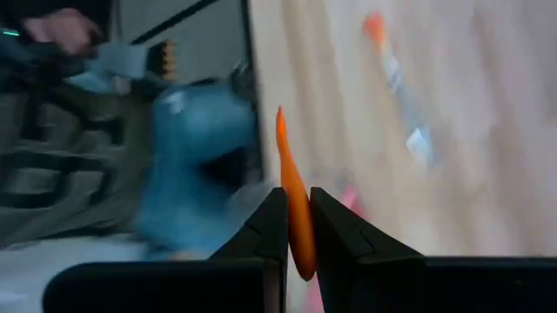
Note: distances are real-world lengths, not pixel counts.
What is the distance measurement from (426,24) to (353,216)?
394 mm

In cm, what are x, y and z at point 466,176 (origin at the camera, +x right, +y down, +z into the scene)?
(23.1, 2.6, 33.9)

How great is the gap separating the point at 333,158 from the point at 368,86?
0.378 feet

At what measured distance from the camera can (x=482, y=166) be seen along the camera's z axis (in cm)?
33.3

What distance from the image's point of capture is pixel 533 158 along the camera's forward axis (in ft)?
1.018

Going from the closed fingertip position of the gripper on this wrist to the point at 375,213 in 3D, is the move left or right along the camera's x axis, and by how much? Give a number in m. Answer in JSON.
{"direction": "right", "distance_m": 0.125}

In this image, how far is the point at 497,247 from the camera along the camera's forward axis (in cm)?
31.9

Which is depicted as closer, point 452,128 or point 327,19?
point 452,128

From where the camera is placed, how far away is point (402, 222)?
14.57 inches

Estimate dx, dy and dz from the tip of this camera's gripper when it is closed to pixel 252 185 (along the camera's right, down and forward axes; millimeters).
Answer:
(-51, 34, 385)

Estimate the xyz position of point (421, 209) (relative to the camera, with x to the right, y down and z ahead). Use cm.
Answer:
(18.6, 6.8, 36.0)

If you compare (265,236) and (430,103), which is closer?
(265,236)

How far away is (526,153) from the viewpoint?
0.314m

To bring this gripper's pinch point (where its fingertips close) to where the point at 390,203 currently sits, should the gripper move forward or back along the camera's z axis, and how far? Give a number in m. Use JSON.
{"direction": "forward", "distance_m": 0.270}

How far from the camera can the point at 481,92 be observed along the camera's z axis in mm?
338

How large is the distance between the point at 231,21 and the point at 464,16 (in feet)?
1.277

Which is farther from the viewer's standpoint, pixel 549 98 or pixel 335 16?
pixel 335 16

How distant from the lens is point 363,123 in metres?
0.405

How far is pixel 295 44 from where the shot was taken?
18.48 inches

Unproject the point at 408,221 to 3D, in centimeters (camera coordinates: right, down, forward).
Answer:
(17.2, 8.5, 36.7)

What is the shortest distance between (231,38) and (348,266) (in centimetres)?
55.0

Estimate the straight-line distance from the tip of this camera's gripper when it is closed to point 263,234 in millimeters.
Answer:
43

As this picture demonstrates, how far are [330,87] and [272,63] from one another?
117 millimetres

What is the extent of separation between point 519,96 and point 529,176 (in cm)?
9.2

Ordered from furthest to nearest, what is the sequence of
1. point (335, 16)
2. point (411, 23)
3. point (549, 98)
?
point (335, 16)
point (411, 23)
point (549, 98)

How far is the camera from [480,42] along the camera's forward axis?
1.125 ft

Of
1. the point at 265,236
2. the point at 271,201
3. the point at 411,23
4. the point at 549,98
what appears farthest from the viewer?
the point at 411,23
